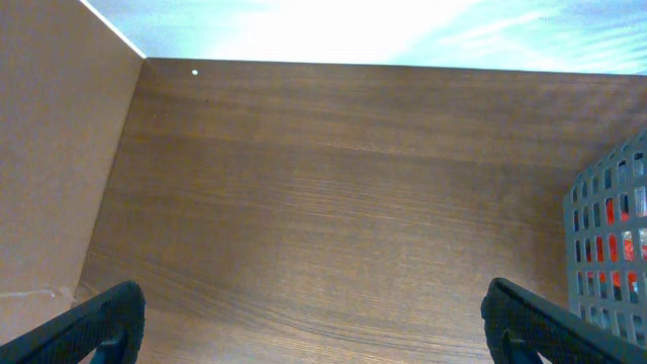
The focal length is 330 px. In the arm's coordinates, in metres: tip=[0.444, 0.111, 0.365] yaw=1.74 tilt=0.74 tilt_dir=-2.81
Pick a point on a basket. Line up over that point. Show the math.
Basket: at (605, 203)
Where the gripper would land: (365, 280)
Gap right in the picture ≈ 0.261 m
Gap up in the picture ≈ 0.081 m
Picture right, in the arm's axes = (cos(yaw), sin(yaw)) = (cos(1.74), sin(1.74)) = (-0.168, 0.986)
Picture up, in the arm's axes = (-sin(yaw), cos(yaw)) = (-0.986, -0.168)
Move = gap right · picture right + gap up · picture up = 0.261 · (-0.168, 0.986) + 0.081 · (-0.986, -0.168) = (-0.124, 0.244) m
New position = tip + move = (0.444, 0.111) + (-0.124, 0.244) = (0.320, 0.355) m
Length of the move = √((-0.124)² + 0.244²) = 0.274 m
Lined up to begin with (within 0.02 m)? 0.274 ≥ 0.02, so no
